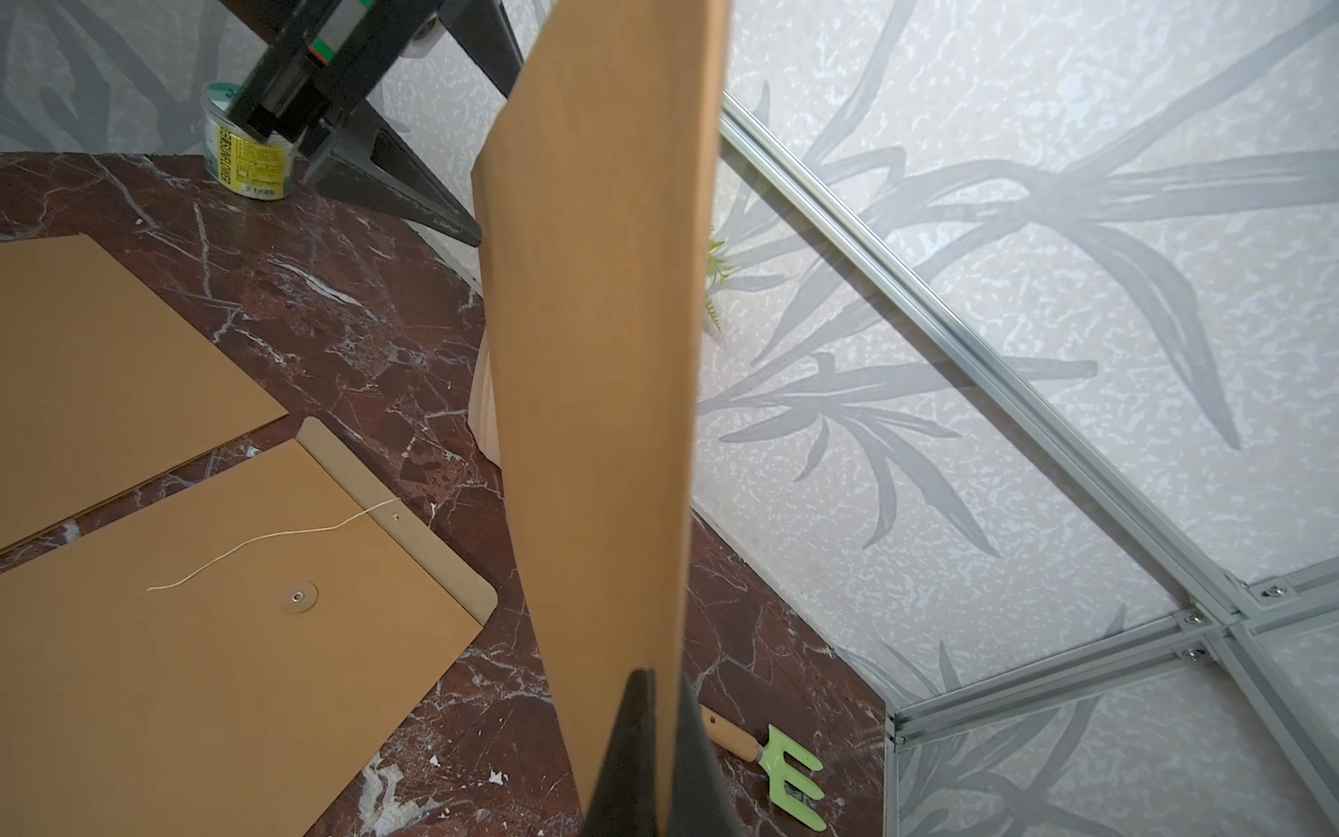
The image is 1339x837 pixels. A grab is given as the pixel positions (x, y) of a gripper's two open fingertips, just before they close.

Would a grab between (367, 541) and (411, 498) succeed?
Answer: Yes

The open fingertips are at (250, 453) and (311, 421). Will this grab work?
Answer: No

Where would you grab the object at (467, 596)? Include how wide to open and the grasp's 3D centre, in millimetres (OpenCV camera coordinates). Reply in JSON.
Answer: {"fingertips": [[371, 543], [418, 506]], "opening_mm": 53, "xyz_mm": [-239, 88, 436]}

